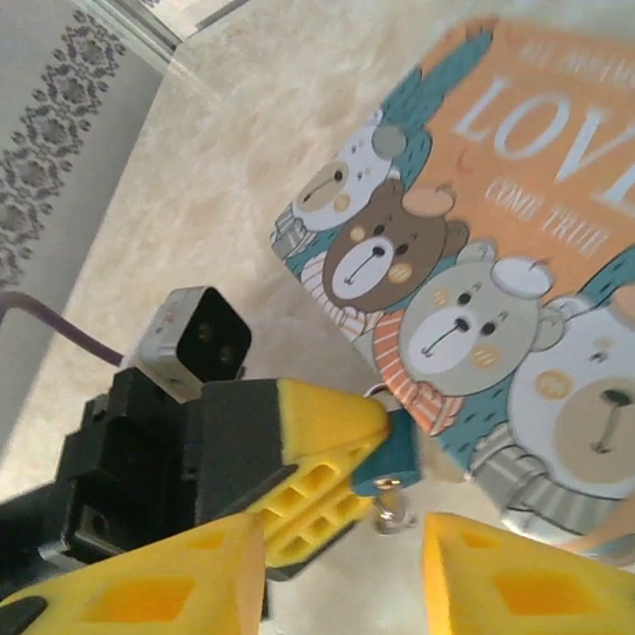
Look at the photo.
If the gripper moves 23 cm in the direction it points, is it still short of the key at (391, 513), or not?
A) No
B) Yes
A
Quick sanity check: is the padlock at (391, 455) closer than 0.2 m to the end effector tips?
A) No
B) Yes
B
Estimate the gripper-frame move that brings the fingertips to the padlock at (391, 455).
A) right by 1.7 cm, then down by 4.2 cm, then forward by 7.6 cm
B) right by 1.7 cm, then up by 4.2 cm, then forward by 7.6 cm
A
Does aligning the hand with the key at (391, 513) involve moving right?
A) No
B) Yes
B
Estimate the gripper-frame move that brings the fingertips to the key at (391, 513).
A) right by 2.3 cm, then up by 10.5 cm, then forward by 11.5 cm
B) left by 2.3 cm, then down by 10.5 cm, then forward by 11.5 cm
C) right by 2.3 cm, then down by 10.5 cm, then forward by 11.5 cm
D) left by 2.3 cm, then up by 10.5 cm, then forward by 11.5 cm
C
